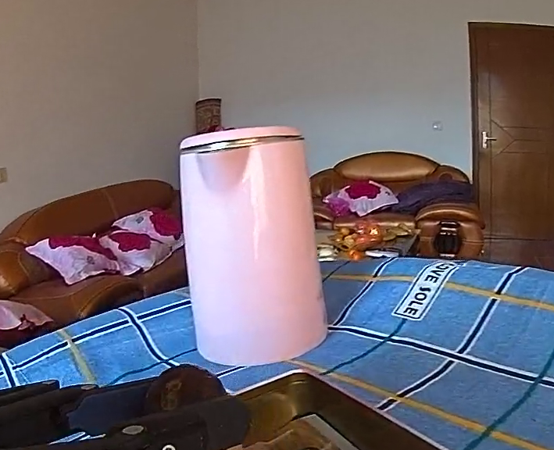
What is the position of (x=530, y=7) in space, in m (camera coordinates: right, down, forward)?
(2.111, -2.155, 3.676)

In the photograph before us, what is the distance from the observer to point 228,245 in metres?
0.429

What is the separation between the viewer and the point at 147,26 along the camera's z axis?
12.938 feet

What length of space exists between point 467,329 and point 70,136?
335.3 cm

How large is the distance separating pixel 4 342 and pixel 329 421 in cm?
141.6

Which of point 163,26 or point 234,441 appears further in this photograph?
point 163,26

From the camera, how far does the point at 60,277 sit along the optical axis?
2.280 metres

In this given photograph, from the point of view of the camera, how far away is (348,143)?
14.293ft

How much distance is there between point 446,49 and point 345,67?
917mm

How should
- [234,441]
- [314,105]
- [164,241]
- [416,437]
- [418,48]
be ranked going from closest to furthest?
[234,441], [416,437], [164,241], [418,48], [314,105]

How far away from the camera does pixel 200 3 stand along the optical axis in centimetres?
458.5

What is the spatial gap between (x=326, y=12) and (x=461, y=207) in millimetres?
2321

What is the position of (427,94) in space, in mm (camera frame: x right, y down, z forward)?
(1273, -1220, 4099)

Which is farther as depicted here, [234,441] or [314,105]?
[314,105]

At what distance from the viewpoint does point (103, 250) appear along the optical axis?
2.498 meters

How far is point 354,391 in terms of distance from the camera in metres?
0.357

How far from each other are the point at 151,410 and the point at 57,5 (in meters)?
3.676

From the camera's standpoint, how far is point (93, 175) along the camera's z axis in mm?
3417

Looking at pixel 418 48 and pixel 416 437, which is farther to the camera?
pixel 418 48

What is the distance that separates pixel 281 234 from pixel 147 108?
3882 millimetres

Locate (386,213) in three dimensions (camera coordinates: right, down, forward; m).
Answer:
(0.776, -0.089, 3.401)

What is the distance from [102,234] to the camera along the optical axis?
2.818m

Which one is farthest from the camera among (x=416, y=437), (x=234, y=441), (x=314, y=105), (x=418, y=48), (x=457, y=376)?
(x=314, y=105)
